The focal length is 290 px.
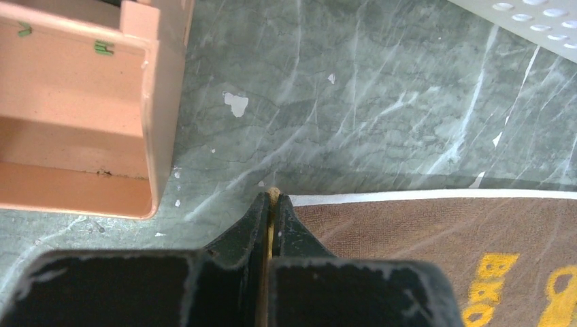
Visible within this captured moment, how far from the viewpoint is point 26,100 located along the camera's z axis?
0.413 ft

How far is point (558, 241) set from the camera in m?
0.25

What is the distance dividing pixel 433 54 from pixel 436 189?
8.8cm

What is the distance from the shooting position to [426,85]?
177 mm

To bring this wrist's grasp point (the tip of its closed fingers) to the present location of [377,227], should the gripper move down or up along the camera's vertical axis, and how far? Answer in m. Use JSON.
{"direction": "down", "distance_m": 0.024}

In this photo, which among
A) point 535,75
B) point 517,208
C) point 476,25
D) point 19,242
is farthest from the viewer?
point 517,208

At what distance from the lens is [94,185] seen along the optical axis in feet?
0.42

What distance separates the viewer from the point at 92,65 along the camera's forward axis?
0.13m

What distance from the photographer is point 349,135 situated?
0.567ft

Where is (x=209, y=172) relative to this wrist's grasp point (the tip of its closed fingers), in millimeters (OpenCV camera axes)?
(-36, -14, 8)

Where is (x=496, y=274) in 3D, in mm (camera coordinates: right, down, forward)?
(173, 90, 241)

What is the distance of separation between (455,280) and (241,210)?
0.18m

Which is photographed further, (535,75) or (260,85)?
(535,75)

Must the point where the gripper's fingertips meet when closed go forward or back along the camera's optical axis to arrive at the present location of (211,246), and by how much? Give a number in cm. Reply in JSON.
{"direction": "back", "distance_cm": 6.6}

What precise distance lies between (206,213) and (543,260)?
28.6 cm

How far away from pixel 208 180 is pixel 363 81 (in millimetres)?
102

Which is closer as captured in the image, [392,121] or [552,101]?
[392,121]

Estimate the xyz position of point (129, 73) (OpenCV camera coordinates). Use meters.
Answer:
(-0.072, -0.042, 0.133)

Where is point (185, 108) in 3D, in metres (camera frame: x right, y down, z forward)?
(-0.051, -0.028, 0.145)

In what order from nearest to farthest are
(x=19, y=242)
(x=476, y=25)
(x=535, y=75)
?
(x=19, y=242) < (x=476, y=25) < (x=535, y=75)

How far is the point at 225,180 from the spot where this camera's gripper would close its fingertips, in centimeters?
3.2

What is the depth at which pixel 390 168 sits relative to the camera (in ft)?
0.61

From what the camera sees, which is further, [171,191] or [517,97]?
[517,97]

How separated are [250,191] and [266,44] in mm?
78

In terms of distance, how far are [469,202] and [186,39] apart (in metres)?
0.21

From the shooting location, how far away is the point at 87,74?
0.422ft

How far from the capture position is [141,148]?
0.470ft
